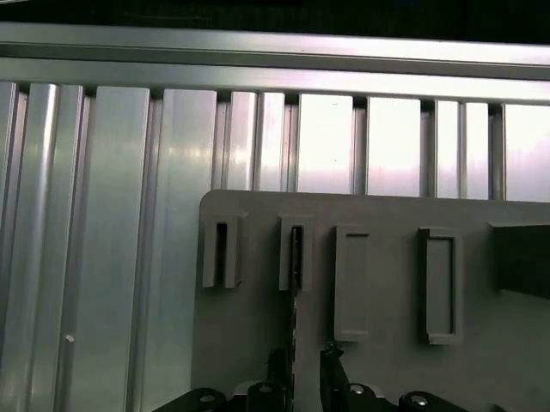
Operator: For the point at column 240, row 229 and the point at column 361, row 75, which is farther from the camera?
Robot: The point at column 361, row 75.
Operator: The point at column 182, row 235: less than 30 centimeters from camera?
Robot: Yes.
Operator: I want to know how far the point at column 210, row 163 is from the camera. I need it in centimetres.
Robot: Roughly 19.3 centimeters.
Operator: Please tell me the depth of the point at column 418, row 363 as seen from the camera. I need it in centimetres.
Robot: Roughly 18.2 centimeters.
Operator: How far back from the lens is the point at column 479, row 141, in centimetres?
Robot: Roughly 19.6 centimeters.
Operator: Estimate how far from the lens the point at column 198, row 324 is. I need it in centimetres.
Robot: Roughly 18.3 centimeters.
